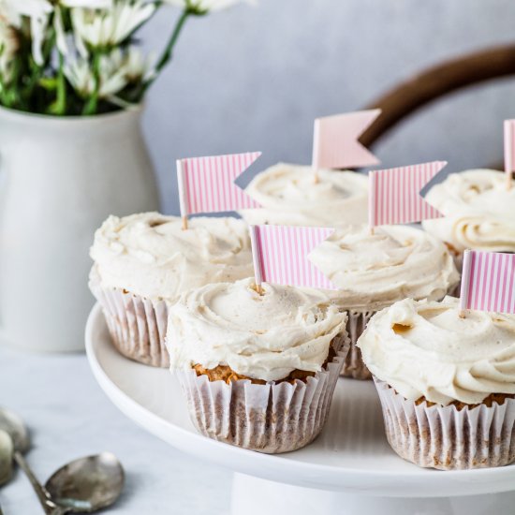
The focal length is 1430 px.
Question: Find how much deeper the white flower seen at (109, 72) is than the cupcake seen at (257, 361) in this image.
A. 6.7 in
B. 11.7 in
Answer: A

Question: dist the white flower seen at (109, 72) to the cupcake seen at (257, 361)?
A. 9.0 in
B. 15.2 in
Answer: A

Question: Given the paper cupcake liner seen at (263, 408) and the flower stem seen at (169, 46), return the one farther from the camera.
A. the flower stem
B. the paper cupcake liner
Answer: A

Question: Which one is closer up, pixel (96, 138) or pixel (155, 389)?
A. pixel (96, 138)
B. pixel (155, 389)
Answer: B

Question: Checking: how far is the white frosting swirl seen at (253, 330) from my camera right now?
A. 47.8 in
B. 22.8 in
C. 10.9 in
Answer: B

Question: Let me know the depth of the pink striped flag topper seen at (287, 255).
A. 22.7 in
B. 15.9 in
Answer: A

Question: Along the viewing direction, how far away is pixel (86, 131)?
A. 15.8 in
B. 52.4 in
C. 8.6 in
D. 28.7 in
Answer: D

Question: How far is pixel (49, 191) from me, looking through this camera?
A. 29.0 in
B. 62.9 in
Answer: A

